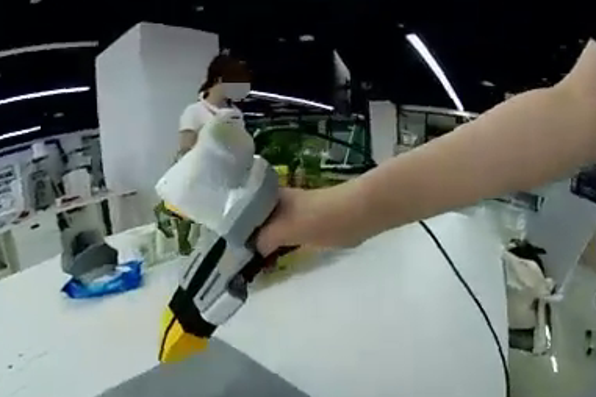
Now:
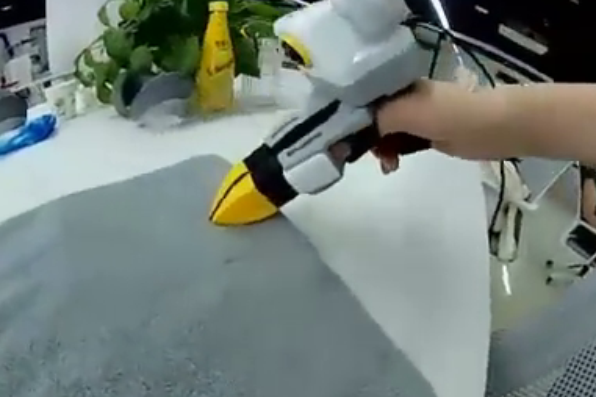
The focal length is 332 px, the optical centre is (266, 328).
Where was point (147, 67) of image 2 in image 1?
hidden
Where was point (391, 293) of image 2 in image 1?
out of view
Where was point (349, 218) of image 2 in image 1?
[401, 377]
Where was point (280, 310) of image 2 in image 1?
out of view
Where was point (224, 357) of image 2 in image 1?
out of view
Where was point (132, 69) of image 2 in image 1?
hidden
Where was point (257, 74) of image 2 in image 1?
hidden
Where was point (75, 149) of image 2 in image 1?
hidden
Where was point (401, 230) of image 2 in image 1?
[439, 380]
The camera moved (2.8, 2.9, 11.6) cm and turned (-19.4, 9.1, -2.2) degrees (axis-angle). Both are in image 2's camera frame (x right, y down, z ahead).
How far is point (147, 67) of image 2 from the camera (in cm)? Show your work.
In image 1: hidden, so can't triangulate
Depth ≈ 39.0 cm
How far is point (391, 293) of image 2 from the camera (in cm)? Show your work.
In image 1: out of view, so can't triangulate
Depth ≈ 20.9 cm
